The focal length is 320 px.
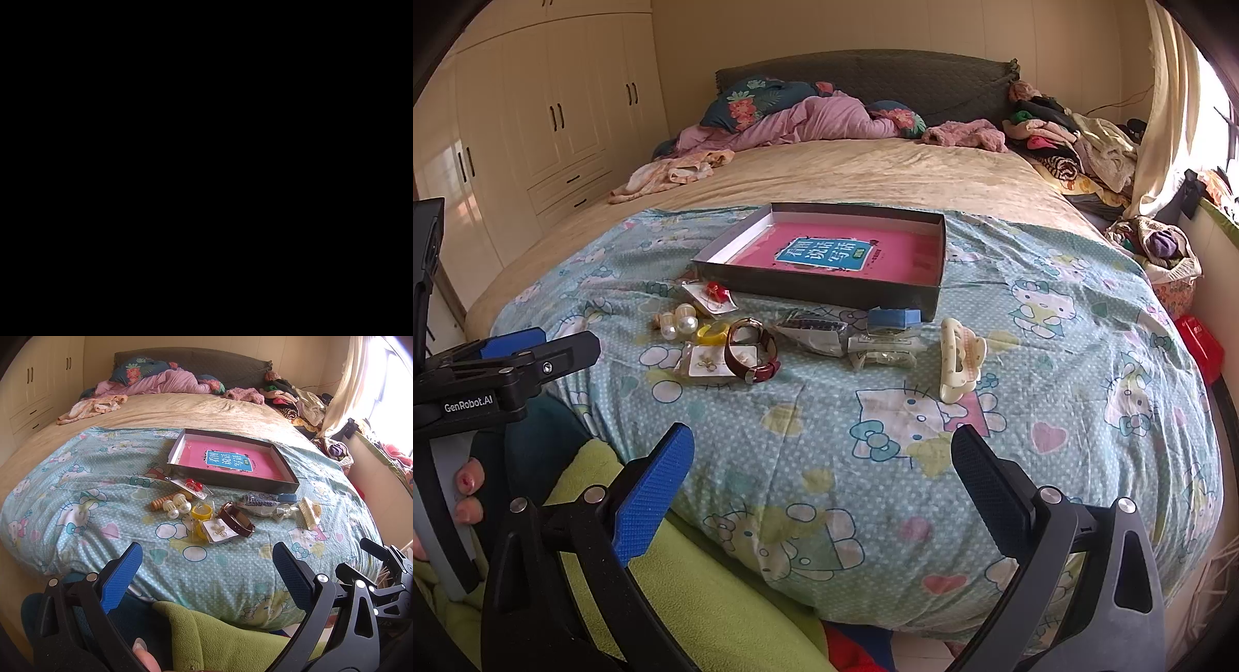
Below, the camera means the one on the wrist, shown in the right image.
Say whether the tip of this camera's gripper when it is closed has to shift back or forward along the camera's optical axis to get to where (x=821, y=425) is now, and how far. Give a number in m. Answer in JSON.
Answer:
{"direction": "forward", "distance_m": 0.111}

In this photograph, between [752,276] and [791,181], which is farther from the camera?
[791,181]

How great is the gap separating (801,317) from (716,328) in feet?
0.331

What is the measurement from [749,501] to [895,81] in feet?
7.378

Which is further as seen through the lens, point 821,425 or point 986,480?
point 821,425

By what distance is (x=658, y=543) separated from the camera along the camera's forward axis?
182 mm

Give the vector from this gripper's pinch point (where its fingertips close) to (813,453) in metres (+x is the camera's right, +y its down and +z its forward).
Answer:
(-0.008, 0.048, 0.096)

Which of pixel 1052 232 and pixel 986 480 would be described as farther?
pixel 1052 232

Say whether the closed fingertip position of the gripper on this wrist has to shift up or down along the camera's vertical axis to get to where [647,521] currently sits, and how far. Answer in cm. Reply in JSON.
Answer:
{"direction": "down", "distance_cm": 1.7}

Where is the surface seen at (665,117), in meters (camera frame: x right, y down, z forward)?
(-1.504, -2.117, 2.202)

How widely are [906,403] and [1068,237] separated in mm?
480

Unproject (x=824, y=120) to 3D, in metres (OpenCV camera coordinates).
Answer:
(0.006, -1.090, 1.308)

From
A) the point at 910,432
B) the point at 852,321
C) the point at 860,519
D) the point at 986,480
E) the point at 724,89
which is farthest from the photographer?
the point at 724,89

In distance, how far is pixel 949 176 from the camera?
2.545 feet

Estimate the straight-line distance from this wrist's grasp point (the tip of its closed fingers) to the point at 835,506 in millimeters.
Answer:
106

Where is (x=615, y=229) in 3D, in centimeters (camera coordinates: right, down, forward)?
(-51.5, -27.0, 62.6)

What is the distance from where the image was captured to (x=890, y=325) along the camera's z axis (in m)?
0.280

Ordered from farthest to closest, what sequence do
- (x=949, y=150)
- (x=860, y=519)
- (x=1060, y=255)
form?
(x=949, y=150) > (x=1060, y=255) > (x=860, y=519)

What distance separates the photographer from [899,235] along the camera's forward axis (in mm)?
465

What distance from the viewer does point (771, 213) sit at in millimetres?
530

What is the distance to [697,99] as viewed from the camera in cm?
203.9

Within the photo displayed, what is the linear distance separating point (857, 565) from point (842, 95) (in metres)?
2.184

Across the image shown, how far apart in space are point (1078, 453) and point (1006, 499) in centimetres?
20.0

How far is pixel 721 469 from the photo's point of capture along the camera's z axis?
0.226 metres

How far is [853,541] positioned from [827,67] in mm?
2396

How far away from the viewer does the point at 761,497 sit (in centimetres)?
21.1

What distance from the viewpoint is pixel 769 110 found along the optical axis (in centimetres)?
127.4
